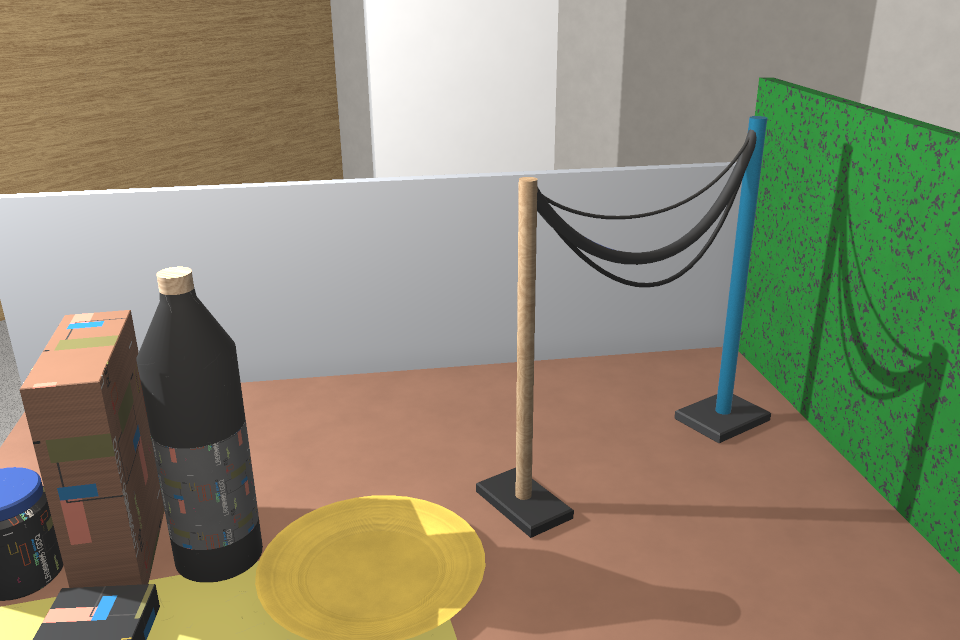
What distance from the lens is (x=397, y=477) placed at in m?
1.015

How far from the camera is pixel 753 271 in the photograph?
49.41 inches

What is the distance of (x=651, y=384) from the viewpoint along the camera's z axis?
48.24 inches

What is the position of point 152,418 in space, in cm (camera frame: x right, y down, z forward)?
(-30.1, 9.0, 78.5)

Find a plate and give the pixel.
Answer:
[370,569]

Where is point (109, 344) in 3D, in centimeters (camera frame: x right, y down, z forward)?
(-34.6, 2.3, 79.8)

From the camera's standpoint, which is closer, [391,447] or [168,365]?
[168,365]

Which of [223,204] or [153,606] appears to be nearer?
[153,606]

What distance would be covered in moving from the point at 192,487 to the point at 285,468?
0.236 m

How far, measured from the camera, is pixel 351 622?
0.784m

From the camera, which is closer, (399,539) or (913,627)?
(913,627)

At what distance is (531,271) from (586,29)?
2925 mm

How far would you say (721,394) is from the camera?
1.106 metres

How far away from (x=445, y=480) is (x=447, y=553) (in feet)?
0.477

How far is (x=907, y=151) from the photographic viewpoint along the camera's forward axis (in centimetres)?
88.8

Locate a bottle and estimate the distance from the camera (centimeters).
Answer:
(199, 435), 78.3 centimeters

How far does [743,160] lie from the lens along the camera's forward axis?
3.201 feet

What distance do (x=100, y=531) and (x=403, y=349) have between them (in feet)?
1.803

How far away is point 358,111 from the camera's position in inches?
175.90
